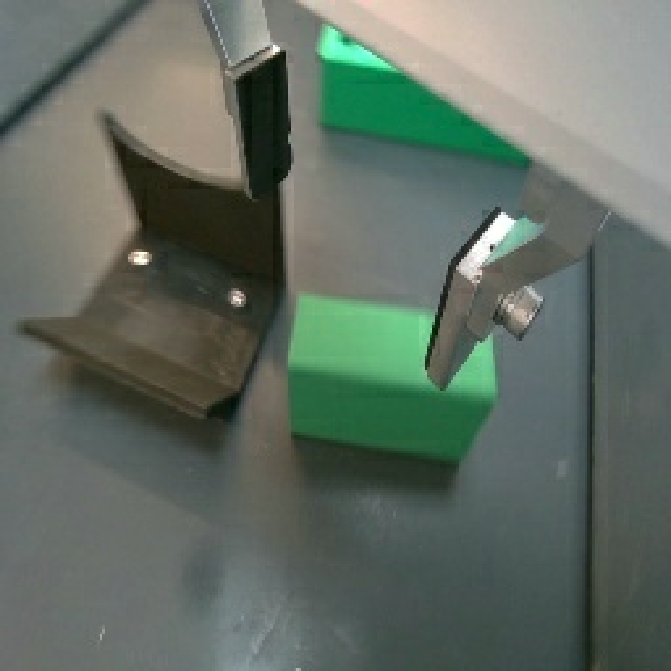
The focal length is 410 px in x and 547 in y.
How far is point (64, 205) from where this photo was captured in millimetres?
321

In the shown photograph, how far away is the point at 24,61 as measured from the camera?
37.4 cm

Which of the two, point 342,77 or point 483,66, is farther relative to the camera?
point 342,77

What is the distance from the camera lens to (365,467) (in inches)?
9.30

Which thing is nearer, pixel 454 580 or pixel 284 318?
pixel 454 580

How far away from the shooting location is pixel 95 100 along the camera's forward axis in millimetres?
384

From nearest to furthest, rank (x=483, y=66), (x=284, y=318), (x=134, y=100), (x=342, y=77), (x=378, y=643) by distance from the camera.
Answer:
(x=483, y=66) < (x=378, y=643) < (x=284, y=318) < (x=342, y=77) < (x=134, y=100)

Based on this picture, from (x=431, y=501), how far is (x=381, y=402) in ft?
0.194

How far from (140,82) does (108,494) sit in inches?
12.35

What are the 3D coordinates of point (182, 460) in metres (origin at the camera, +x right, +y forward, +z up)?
(-0.084, 0.234, -0.054)

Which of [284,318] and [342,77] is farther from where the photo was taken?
[342,77]

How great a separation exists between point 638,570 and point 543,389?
9.1 centimetres

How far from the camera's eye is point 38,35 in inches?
15.14

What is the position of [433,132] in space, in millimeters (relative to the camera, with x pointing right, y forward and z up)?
(93, 358, 134)

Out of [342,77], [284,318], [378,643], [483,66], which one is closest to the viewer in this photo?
[483,66]

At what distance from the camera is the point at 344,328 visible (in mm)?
205

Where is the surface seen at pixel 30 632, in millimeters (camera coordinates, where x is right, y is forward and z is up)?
(-143, 195, -107)

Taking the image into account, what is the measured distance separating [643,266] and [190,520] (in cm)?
31.0

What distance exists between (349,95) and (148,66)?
0.216 m

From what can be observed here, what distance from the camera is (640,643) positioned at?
0.181 metres

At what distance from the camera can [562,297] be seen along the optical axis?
29.7cm

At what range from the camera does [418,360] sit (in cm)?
19.9

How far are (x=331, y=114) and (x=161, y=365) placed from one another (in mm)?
230
